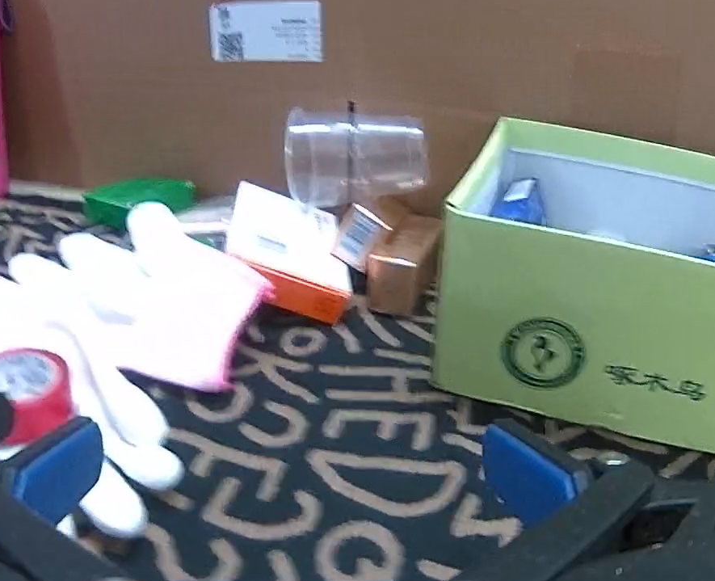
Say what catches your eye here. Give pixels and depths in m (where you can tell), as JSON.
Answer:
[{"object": "lime green box", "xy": [684, 343], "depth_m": 0.209}, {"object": "clear plastic cup", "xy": [353, 153]}, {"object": "green packet", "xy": [139, 197]}, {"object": "roll", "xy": [26, 391], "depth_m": 0.207}, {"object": "orange-white box", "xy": [288, 262], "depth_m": 0.309}, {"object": "gloves", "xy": [119, 310], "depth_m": 0.275}]

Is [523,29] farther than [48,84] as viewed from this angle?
No

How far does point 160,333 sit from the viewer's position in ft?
0.86

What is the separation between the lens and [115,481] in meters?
0.18

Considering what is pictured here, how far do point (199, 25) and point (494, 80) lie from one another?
0.20m

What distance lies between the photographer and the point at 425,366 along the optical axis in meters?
0.29

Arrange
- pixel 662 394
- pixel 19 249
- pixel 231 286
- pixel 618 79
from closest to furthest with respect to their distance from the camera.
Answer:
pixel 662 394, pixel 231 286, pixel 618 79, pixel 19 249

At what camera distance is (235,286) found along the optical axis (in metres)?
0.28

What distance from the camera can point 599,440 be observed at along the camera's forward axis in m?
0.24

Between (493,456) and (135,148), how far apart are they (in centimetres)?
40.5

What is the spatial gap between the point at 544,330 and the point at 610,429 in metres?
0.06

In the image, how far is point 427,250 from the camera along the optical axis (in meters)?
0.33

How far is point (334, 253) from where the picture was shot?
13.25 inches

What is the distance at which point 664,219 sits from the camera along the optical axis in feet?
1.08

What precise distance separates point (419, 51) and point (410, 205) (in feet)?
0.33

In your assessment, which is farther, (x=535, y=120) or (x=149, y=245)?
(x=535, y=120)

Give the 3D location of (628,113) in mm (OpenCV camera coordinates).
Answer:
(167, -105, 329)

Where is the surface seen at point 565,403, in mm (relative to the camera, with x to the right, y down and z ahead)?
(90, 48, 244)
